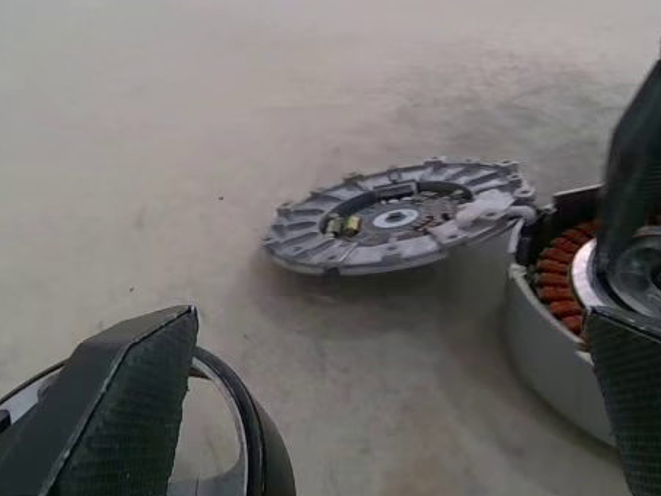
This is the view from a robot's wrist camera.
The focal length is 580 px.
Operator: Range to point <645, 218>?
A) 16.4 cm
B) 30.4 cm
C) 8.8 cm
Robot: A) 16.4 cm
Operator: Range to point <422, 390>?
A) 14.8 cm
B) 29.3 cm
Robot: A) 14.8 cm
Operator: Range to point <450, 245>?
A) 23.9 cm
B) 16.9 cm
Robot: B) 16.9 cm
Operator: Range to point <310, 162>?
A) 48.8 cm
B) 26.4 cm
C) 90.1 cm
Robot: B) 26.4 cm
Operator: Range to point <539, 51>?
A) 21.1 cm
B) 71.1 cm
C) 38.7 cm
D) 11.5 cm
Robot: C) 38.7 cm
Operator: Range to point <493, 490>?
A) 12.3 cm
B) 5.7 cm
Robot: A) 12.3 cm
